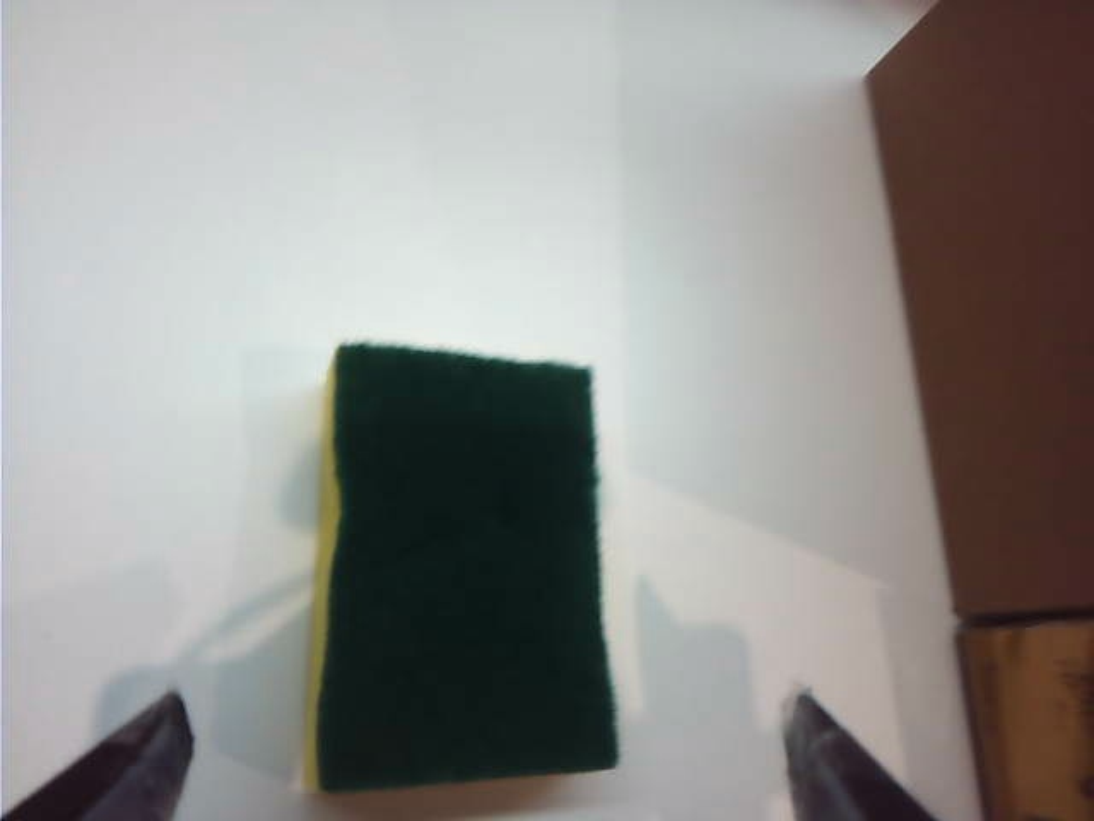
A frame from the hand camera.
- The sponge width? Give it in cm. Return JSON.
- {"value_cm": 7.2}
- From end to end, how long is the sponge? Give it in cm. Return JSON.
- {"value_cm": 10.1}
